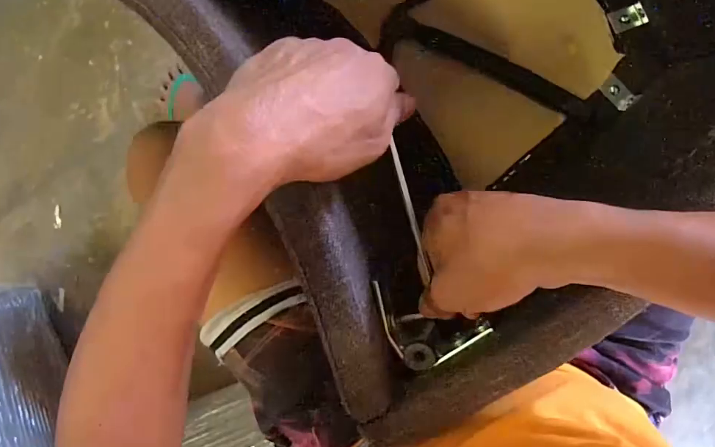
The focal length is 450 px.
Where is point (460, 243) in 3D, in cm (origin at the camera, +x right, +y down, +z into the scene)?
(5.4, 1.0, 23.2)

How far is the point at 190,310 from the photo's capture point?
0.19 metres

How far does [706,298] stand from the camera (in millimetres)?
149

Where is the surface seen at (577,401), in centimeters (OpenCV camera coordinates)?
(15.9, 13.0, 28.4)

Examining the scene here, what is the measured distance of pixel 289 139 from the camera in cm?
19.5

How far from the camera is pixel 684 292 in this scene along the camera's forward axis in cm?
15.5

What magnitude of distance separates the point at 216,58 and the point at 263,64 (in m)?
0.05

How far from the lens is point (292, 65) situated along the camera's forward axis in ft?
0.71

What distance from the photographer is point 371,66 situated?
0.23m

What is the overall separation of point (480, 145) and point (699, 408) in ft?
3.21

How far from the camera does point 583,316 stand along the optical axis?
0.23 m

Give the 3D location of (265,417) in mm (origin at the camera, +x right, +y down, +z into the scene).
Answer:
(-93, 178, 394)

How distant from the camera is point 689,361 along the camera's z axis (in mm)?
864

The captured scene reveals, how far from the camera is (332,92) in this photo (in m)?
0.21
